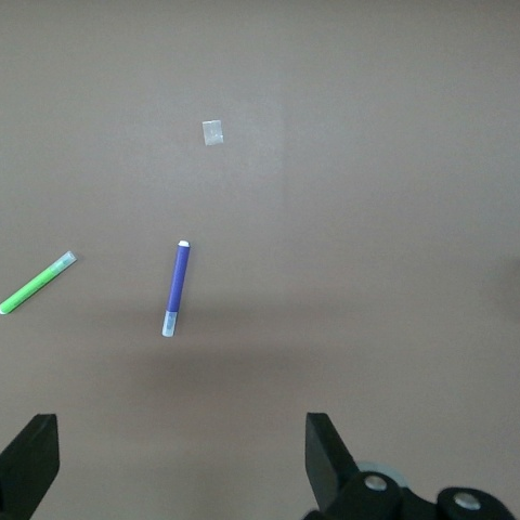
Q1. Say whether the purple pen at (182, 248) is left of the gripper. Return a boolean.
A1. True

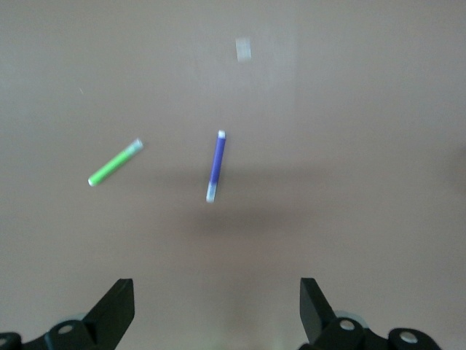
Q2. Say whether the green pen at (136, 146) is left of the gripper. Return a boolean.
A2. True

